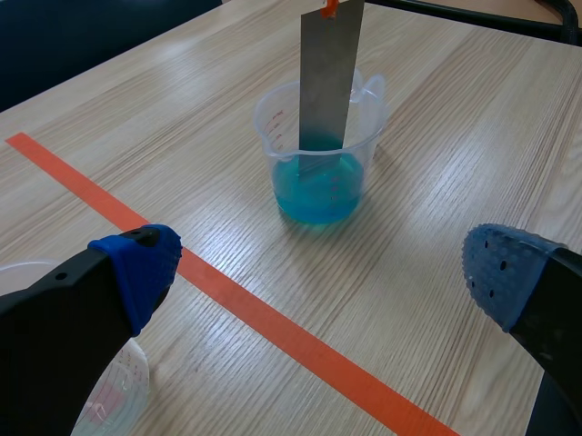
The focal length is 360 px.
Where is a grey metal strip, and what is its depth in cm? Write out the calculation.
Position in the image: (327, 82)
Opposite edges: (300, 73), (353, 75)
Size in the image = sqrt((353 - 300)^2 + (75 - 73)^2) = 53 px
True size: about 3.3 cm
Distance = focal length * true size / size in the image = 360 * 3.3 / 53 = 22.4 cm
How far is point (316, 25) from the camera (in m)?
0.190
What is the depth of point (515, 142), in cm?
33.7
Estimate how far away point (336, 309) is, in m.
0.241
